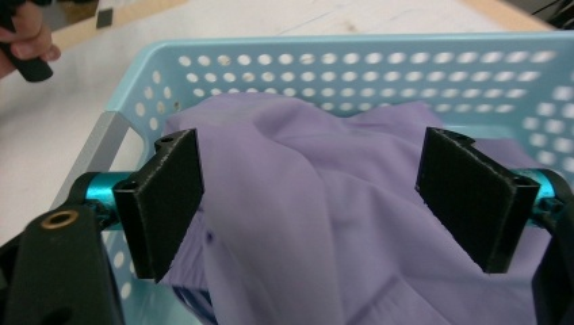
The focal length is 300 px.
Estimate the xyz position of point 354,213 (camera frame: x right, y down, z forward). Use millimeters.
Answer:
(44, 34, 194)

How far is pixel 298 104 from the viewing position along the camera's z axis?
0.737ft

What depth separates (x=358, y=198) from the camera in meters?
0.20

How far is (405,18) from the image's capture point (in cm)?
32.9

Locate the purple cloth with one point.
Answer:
(318, 203)

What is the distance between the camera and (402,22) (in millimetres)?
326

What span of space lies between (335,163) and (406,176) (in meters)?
0.05

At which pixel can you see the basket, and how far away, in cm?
(352,61), 20.3 cm

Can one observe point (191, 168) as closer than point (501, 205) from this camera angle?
No

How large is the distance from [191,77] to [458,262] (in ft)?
0.73

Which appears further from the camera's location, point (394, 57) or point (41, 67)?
point (41, 67)

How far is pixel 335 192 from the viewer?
0.20 metres

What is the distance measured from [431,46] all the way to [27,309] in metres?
0.22

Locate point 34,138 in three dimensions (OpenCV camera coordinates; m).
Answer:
(-0.251, -0.023, 0.290)

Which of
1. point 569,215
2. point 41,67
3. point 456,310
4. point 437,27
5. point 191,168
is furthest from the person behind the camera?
point 437,27

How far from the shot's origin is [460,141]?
0.09 meters

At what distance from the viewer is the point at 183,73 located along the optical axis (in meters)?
0.23

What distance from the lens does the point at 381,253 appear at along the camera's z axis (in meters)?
0.19

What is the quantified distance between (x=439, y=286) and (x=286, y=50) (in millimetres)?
180
